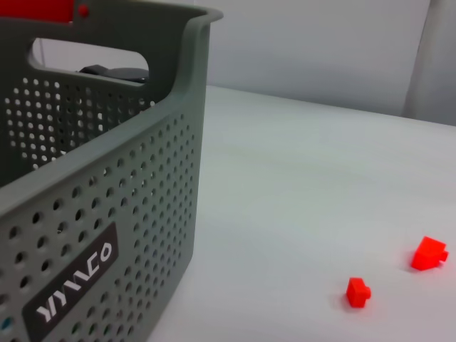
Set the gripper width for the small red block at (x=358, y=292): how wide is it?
1.9cm
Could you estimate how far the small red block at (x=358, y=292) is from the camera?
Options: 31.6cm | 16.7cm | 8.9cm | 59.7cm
31.6cm
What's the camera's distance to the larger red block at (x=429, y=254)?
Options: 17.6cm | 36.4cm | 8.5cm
36.4cm
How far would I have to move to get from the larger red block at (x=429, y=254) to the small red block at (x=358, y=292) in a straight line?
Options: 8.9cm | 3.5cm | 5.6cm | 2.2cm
8.9cm
